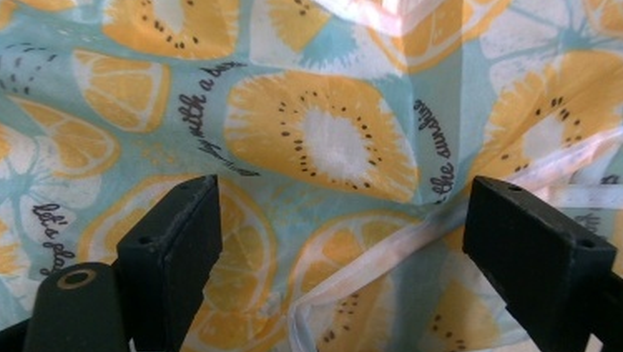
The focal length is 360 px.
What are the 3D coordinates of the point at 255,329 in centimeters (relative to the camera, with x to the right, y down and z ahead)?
(-1.6, 4.3, 10.1)

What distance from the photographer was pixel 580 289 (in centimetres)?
6.9

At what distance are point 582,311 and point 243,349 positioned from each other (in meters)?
0.08

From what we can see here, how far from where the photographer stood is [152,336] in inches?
2.74

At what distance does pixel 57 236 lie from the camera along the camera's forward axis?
0.10 m

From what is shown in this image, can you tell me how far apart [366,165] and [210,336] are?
0.06 meters

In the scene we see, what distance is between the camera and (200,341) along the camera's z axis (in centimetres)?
9.7

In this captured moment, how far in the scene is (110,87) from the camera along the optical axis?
89 mm

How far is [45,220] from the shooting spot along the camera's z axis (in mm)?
97

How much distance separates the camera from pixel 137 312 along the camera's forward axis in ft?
0.23

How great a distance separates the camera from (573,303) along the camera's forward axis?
0.230 feet

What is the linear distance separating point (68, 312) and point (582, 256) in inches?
3.48

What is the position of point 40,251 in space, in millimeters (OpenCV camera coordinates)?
(-72, 20, 96)

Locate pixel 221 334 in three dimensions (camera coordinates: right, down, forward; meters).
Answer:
(-0.025, 0.044, 0.099)

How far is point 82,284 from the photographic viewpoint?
6.2 cm

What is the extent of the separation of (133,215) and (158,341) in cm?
4.2

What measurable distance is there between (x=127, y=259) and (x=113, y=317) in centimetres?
1.3
